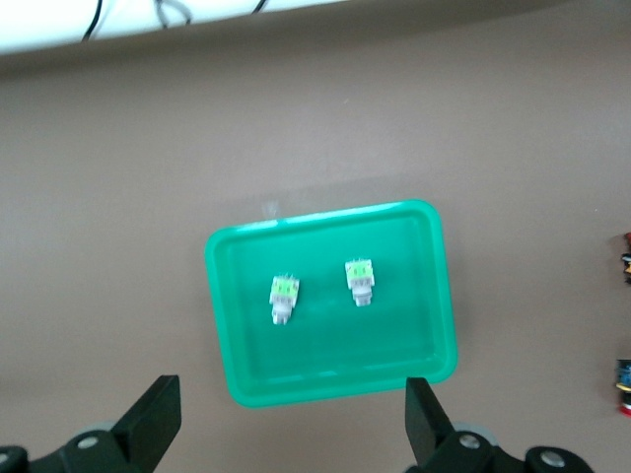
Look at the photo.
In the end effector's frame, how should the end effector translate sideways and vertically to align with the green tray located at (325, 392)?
right 2.0 centimetres; down 18.8 centimetres
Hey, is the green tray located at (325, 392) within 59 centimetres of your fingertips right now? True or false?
true
